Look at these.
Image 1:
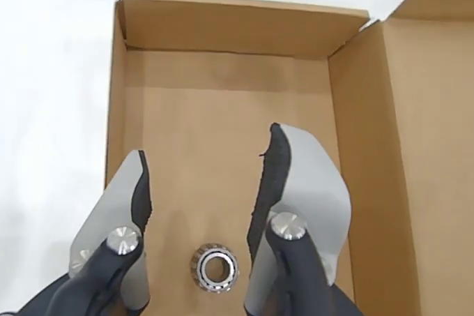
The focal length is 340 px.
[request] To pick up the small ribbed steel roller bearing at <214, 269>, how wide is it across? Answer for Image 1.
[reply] roughly 3.5 cm
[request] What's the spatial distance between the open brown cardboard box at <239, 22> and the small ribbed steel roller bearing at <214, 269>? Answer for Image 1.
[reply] roughly 20.1 cm
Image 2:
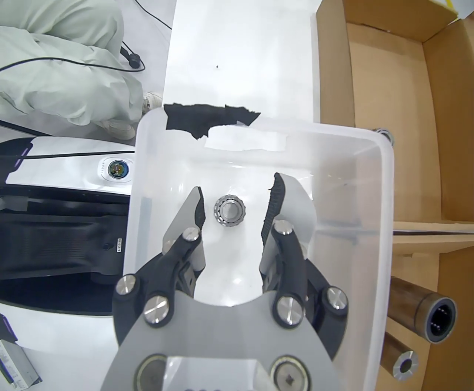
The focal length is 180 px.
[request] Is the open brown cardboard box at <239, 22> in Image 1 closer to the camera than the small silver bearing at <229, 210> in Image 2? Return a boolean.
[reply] false
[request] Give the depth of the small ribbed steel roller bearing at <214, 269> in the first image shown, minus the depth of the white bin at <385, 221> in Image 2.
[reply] 13.5 cm
